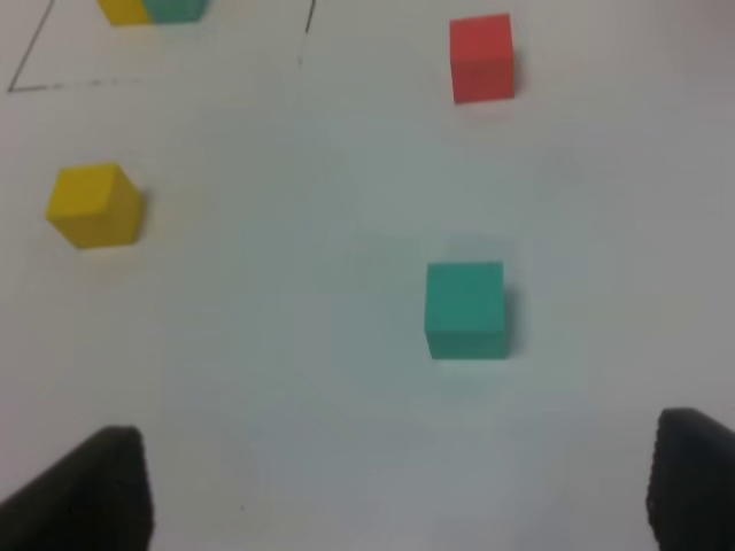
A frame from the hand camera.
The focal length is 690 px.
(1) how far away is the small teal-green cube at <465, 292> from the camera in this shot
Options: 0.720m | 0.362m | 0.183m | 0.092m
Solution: 0.362m
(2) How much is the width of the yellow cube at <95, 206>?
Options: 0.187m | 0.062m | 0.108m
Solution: 0.062m
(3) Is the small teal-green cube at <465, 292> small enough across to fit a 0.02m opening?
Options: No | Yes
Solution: No
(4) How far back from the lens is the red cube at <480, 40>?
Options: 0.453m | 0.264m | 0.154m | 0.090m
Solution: 0.453m
